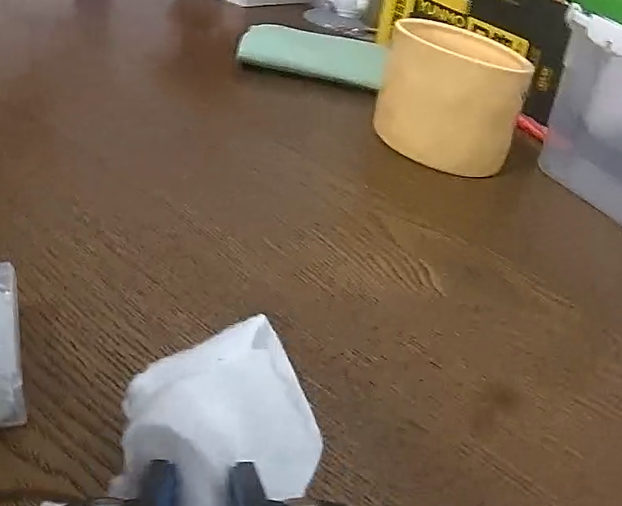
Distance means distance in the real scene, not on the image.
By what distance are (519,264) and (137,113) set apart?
242 mm

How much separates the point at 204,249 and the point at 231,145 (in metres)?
0.104

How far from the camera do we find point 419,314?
0.254m

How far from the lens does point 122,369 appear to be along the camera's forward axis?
0.197 m

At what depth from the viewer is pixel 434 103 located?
0.351m

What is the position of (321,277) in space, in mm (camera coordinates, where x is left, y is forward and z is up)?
(-5, 259, -11)

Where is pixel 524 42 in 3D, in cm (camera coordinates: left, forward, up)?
(-18.8, 47.5, 18.3)

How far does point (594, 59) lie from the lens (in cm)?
34.9

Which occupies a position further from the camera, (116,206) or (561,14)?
(561,14)

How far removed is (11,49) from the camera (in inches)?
17.09

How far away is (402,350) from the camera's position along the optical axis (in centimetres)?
23.4

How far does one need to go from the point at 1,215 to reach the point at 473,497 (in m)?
0.233

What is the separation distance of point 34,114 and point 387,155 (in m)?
0.220

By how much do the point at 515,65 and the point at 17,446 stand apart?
1.190 ft

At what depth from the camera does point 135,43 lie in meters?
0.474

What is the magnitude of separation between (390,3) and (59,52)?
1.030 feet

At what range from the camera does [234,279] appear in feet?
0.810

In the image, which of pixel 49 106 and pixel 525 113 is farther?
pixel 525 113

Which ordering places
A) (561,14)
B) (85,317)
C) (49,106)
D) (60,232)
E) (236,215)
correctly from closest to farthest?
1. (85,317)
2. (60,232)
3. (236,215)
4. (49,106)
5. (561,14)

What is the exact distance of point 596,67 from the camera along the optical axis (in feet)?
1.147

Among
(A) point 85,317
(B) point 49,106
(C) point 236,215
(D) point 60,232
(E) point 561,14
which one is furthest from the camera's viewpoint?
(E) point 561,14

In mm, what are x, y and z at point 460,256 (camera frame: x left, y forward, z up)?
(-76, 298, 0)

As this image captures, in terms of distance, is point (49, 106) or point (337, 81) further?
point (337, 81)
